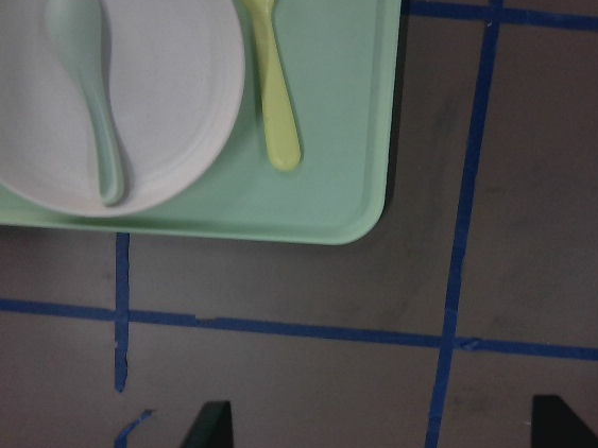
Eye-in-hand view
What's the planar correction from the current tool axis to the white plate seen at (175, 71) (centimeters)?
left 12.4 centimeters, up 14.7 centimeters

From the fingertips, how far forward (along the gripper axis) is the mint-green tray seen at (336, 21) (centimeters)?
18.6 centimeters

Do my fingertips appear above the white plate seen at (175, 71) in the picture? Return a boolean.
false

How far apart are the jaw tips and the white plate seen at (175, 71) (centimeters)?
26.5 centimeters

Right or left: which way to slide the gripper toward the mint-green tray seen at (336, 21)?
left

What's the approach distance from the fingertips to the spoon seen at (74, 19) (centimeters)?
17.2 centimeters

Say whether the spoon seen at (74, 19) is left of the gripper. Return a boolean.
true

